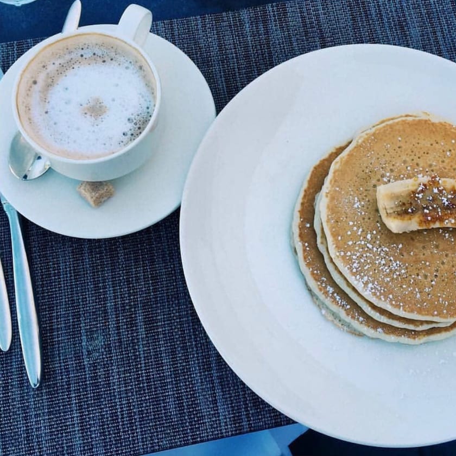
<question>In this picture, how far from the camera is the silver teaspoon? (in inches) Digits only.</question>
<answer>23.4</answer>
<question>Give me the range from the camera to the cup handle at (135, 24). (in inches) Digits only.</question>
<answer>23.1</answer>
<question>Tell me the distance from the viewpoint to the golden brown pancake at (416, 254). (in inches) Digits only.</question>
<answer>23.4</answer>
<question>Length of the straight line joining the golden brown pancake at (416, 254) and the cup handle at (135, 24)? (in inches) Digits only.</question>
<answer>9.2</answer>
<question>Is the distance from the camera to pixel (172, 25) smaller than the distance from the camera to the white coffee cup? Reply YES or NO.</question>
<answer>NO</answer>
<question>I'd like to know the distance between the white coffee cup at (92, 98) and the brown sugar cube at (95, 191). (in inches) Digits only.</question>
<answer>2.4</answer>
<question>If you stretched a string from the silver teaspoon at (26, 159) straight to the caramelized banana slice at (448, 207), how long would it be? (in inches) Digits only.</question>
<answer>10.7</answer>
